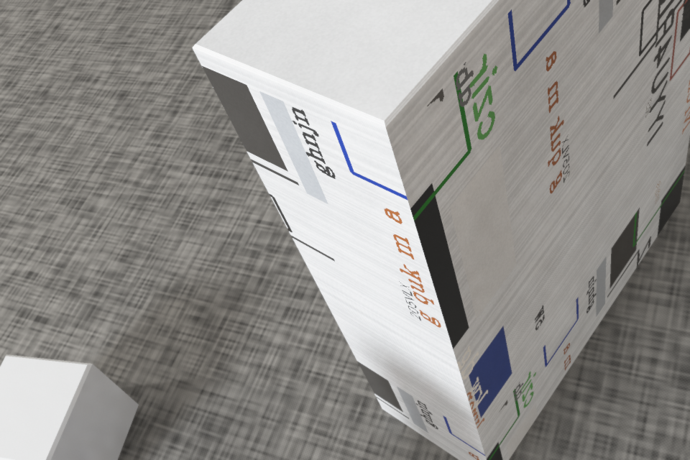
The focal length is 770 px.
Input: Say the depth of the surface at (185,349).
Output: approx. 39.2 cm
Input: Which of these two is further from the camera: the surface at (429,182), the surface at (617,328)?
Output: the surface at (617,328)
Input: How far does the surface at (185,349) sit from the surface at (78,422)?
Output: approx. 7.0 cm
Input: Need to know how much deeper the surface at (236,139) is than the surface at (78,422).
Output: approx. 13.9 cm
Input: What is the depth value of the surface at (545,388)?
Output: approx. 31.8 cm
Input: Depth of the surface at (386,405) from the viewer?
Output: approx. 33.5 cm
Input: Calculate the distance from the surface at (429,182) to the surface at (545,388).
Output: approx. 17.7 cm
